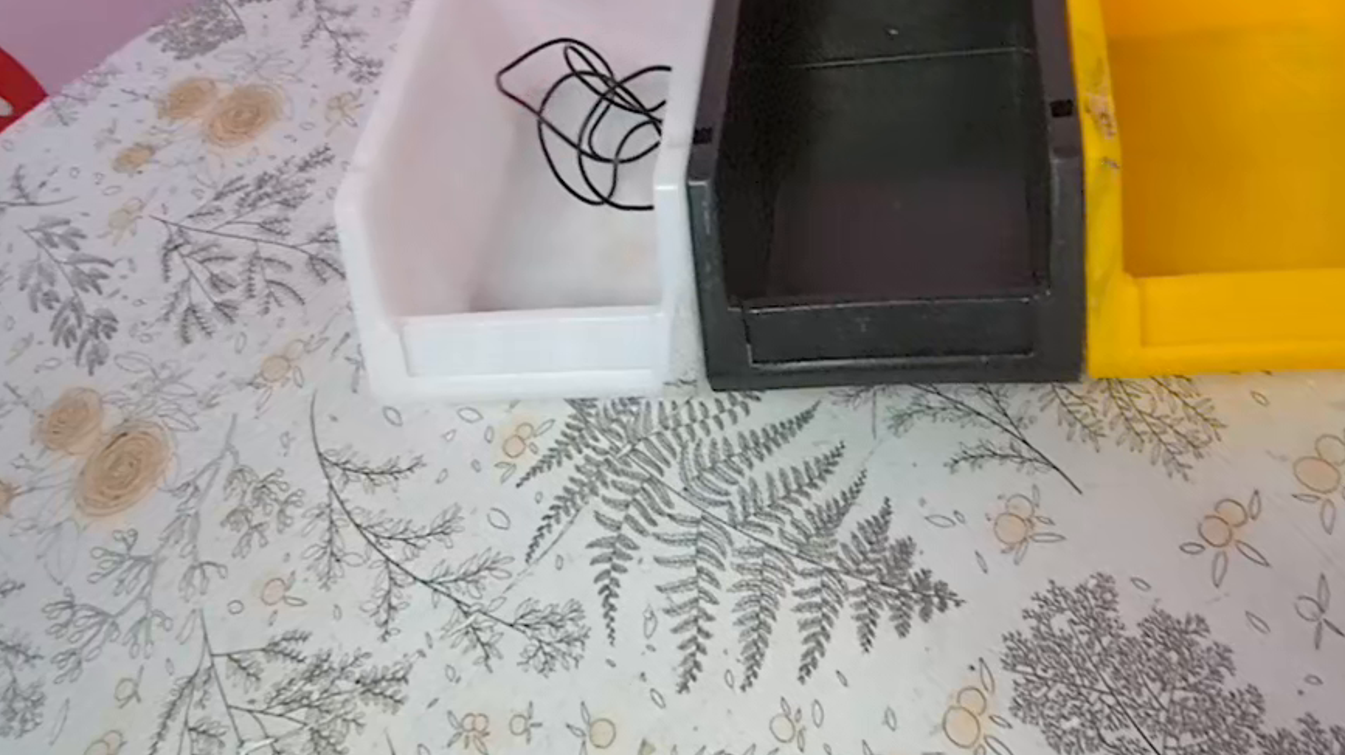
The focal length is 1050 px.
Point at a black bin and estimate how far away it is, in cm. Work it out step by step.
Position in the image: (883, 354)
Endpoints: (694, 131), (1077, 118)
Size in pixels = √((1077 - 694)² + (131 - 118)²) = 383 px
Physical size ≈ 11.9 cm
Depth = focal length · physical size / size in pixels = 1050 · 11.9 / 383 = 32.6 cm
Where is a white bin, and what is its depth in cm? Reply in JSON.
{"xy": [522, 354], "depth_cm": 35.4}
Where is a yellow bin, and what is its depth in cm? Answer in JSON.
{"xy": [1294, 346], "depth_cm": 31.1}
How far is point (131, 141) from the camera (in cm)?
51.6
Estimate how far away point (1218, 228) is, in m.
0.38
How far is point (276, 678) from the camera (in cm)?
34.7
